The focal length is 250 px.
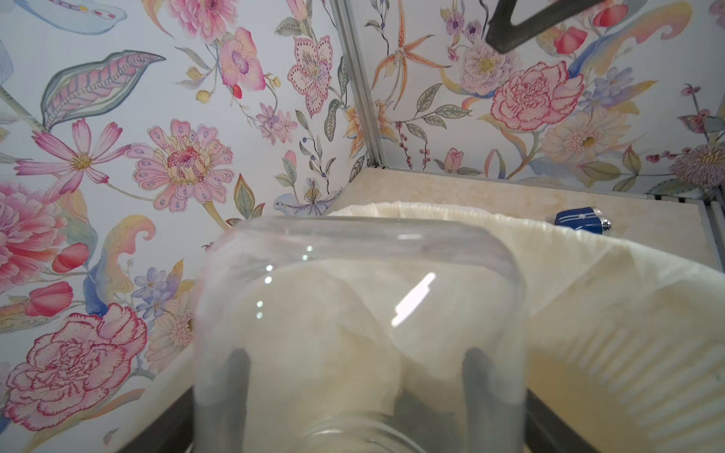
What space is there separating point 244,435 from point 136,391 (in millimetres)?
504

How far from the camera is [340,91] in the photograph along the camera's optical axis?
0.677 metres

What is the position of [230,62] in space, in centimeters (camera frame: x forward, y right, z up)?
(44.1, -23.3, 27.2)

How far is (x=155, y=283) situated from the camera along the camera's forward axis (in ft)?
1.357

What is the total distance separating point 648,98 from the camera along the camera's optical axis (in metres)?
0.450

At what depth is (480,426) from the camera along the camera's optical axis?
0.087 meters

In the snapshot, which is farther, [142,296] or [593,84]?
[593,84]

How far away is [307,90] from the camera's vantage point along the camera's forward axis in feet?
1.926

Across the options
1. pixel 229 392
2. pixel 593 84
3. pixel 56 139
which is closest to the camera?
pixel 229 392

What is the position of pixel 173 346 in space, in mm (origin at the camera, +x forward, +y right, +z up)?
(456, -338, -201)

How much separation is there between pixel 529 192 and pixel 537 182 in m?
0.111

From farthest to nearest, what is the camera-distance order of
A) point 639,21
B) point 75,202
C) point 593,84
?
point 593,84 > point 639,21 > point 75,202

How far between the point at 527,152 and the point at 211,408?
0.722m

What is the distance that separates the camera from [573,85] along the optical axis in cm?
49.0

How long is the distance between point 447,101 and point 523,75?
0.161m

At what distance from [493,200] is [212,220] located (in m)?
0.584

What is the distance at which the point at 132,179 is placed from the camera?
364mm

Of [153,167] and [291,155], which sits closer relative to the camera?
[153,167]

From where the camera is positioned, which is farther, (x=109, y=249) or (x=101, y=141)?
(x=109, y=249)

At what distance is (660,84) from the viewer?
43.1 centimetres

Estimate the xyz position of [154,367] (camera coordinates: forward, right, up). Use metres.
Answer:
(0.438, -0.358, -0.226)

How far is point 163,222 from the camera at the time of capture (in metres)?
0.407
